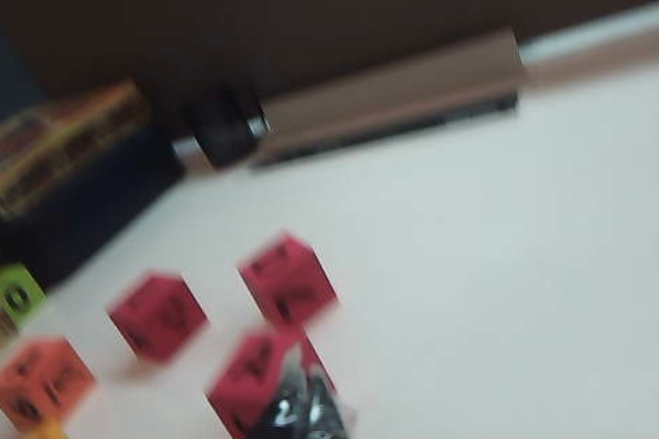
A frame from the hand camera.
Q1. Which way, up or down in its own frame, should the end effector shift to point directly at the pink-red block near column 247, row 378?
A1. Down.

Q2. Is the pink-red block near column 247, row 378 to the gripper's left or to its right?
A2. Left.

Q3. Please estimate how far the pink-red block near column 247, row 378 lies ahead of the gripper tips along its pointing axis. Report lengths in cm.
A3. 19.1 cm.

